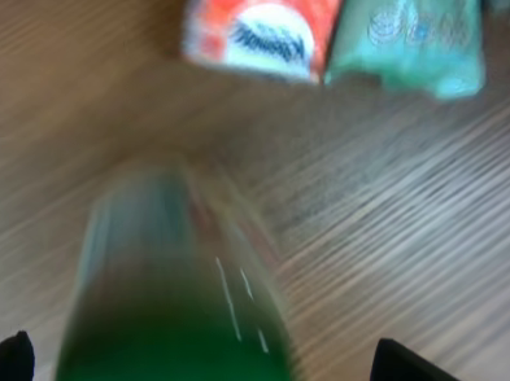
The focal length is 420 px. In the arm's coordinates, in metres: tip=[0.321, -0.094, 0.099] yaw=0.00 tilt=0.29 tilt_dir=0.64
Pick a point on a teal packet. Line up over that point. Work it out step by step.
Teal packet: at (409, 35)
Spot straight below the gripper: (148, 220)
Offset right in the picture ≈ 0.102 m
Offset up in the picture ≈ 0.081 m
Picture right, in the arm's axes = (cos(yaw), sin(yaw)) = (cos(0.00), sin(0.00)) = (1.000, 0.000)
Picture up, in the arm's axes = (-sin(yaw), cos(yaw)) = (0.000, 1.000)
Move = offset right * picture right + offset up * picture up = 0.102 * (1.000, 0.000) + 0.081 * (0.000, 1.000) = (0.102, 0.081) m
Goal = tip + move = (0.321, -0.094) + (0.102, 0.081) = (0.423, -0.013) m
Length of the move = sqrt(0.102^2 + 0.081^2) = 0.130 m
Lined up already (within 0.02 m)? 0.130 >= 0.02, so no
